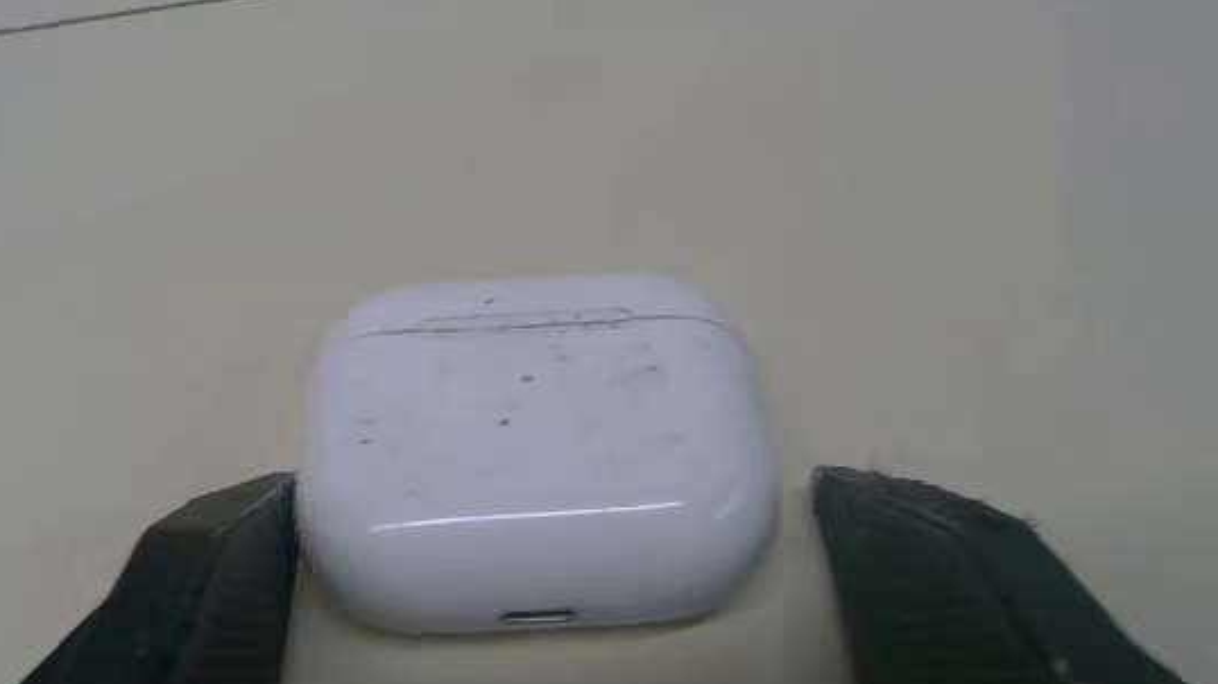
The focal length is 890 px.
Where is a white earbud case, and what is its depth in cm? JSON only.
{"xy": [539, 479], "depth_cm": 9.0}
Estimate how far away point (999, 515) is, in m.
0.074
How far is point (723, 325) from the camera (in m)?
0.106
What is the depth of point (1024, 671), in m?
0.063
